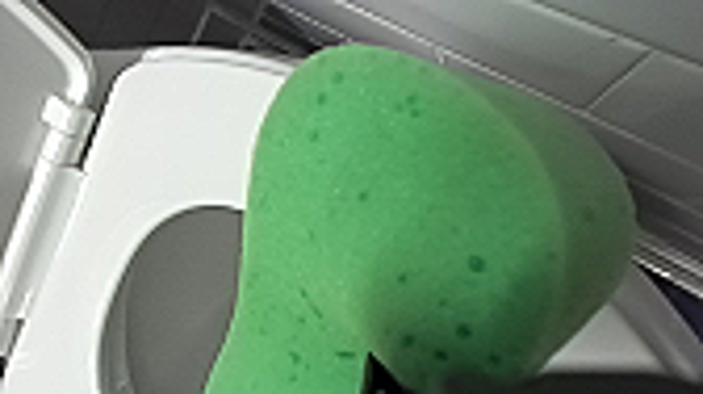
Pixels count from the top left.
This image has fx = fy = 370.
Q: The surface at [115, 345] nearer to the lens than the surface at [43, 132]? Reply YES or NO.
A: NO
Q: Estimate the distance that separates the surface at [39, 312] and the surface at [35, 119].
A: 140 mm
Q: The surface at [39, 312] is less than 100 mm from camera, true? Reply YES or NO.
A: NO
Q: Which is further off, the surface at [35, 119] or the surface at [64, 320]?
A: the surface at [64, 320]
Q: Compute the norm of the vector from the surface at [43, 132] to the surface at [115, 345].
A: 157 mm
Q: Work out how far the surface at [119, 329] is from the surface at [56, 190].
A: 108 mm
Q: What's the distance from my viewpoint to the surface at [119, 329]?
A: 269 mm
